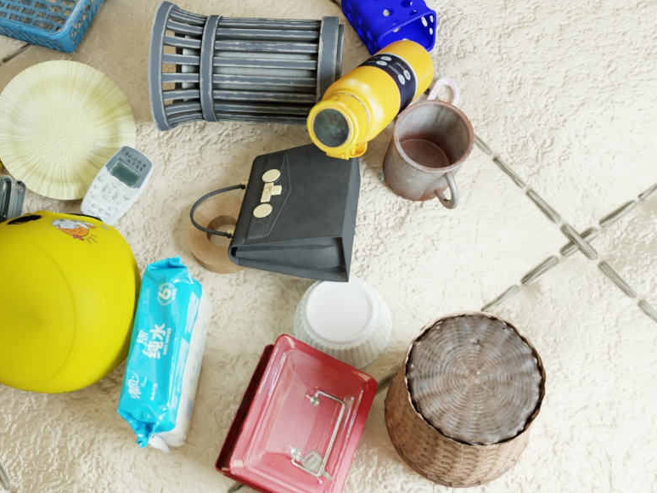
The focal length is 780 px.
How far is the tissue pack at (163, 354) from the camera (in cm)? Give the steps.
Opposite edges: (178, 257), (143, 447)
Physical size across the view ≈ 21.7 cm
Size in the image = sqrt((178 - 143)^2 + (447 - 257)^2) = 193 px
Distance from the camera = focal length * physical size / size in the image = 780 * 21.7 / 193 = 87.7 cm
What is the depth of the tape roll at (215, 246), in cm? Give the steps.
Opposite edges: (223, 193), (222, 274)
Physical size across the view ≈ 10.1 cm
Size in the image = sqrt((223 - 222)^2 + (274 - 193)^2) = 81 px
Distance from the camera = focal length * physical size / size in the image = 780 * 10.1 / 81 = 97.3 cm
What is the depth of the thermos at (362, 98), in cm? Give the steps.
Opposite edges: (421, 45), (319, 148)
Physical size across the view ≈ 17.0 cm
Size in the image = sqrt((421 - 319)^2 + (148 - 45)^2) = 145 px
Distance from the camera = focal length * physical size / size in the image = 780 * 17.0 / 145 = 91.4 cm
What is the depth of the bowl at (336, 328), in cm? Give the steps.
Opposite edges: (301, 298), (389, 342)
Physical size across the view ≈ 11.2 cm
Size in the image = sqrt((389 - 301)^2 + (342 - 298)^2) = 98 px
Distance from the camera = focal length * physical size / size in the image = 780 * 11.2 / 98 = 89.1 cm
